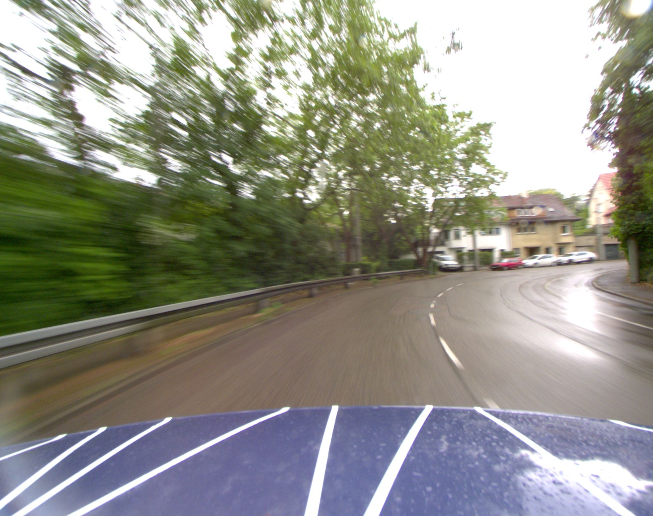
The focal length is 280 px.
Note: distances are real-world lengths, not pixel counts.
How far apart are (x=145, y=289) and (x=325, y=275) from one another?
11.6 meters

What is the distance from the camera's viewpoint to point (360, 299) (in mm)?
13173

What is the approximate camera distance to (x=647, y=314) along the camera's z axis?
812cm

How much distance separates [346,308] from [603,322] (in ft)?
24.9

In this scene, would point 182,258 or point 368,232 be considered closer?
point 182,258

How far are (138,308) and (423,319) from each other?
767 cm

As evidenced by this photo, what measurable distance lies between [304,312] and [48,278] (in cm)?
626

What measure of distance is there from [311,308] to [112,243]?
6.06 m

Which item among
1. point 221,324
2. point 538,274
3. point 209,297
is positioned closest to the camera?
point 221,324

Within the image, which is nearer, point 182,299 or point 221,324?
point 221,324

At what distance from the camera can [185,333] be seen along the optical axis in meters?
6.64

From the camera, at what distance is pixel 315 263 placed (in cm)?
1852

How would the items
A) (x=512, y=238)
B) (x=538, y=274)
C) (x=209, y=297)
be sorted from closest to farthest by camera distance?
(x=209, y=297), (x=538, y=274), (x=512, y=238)

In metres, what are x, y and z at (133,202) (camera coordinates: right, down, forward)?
(-4.48, -1.28, 6.70)

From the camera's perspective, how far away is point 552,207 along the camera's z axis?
126 feet

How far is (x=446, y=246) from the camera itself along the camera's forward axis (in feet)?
126

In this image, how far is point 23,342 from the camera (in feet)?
16.7

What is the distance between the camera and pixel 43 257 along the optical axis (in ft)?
16.3

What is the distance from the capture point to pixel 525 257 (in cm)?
3686

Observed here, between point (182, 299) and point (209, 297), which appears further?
point (209, 297)

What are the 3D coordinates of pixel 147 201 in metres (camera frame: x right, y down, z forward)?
(-4.31, -1.35, 6.93)

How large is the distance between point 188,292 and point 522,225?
42.3m

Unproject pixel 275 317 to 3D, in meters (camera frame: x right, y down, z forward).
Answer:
(-1.43, 1.68, 7.89)
